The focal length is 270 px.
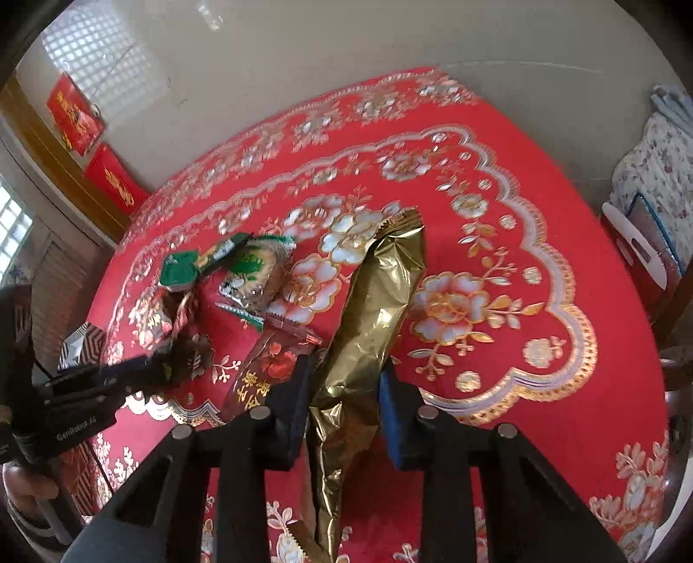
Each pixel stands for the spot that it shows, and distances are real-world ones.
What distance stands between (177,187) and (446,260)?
59.4cm

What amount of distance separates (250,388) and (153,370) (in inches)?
3.70

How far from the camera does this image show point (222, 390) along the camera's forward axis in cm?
17.5

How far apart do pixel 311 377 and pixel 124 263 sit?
550 mm

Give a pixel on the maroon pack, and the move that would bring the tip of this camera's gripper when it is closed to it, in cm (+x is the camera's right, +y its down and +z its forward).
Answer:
(269,368), offset (-4.5, 0.9, 2.0)

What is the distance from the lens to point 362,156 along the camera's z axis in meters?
0.259

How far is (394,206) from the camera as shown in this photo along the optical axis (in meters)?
0.202

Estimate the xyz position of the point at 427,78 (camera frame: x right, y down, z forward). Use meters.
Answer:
(0.147, -0.373, 0.337)

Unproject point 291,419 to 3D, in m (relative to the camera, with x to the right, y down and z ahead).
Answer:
(-0.017, 0.040, 0.077)

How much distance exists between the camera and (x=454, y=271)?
0.156 metres

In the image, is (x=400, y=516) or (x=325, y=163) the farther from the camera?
(x=325, y=163)

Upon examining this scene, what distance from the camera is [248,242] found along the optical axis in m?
0.212

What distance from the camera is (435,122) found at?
0.819 feet

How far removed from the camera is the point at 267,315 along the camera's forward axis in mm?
177

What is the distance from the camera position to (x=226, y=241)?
0.689ft

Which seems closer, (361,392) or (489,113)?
(361,392)

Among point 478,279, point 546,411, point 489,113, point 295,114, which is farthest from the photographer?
point 295,114
